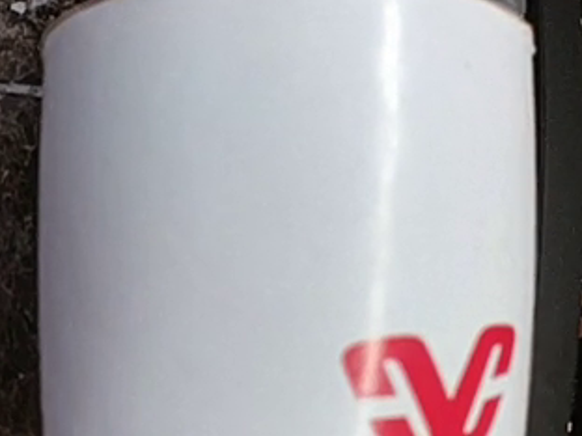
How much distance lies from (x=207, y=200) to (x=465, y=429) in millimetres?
31

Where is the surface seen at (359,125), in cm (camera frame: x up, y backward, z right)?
(0.8, -5.2, 0.6)

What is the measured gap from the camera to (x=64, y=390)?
0.059m

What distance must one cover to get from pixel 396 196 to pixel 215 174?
0.049ft

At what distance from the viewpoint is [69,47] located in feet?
0.201

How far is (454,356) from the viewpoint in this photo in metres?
0.055

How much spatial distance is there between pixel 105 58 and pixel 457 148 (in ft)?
0.110

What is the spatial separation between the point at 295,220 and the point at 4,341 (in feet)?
0.514

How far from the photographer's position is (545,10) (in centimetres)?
24.2

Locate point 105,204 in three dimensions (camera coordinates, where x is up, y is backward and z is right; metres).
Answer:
(0.001, -0.056, -0.017)

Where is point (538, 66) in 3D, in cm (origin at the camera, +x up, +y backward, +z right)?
(6.0, -23.6, 9.8)

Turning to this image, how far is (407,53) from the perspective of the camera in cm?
5.4

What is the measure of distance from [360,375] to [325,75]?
25 millimetres

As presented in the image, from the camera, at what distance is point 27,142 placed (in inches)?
7.56

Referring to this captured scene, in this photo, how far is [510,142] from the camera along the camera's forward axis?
61 mm

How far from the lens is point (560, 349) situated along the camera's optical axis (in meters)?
0.210

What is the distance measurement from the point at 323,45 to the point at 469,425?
0.120 ft

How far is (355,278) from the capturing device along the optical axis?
5.2 cm
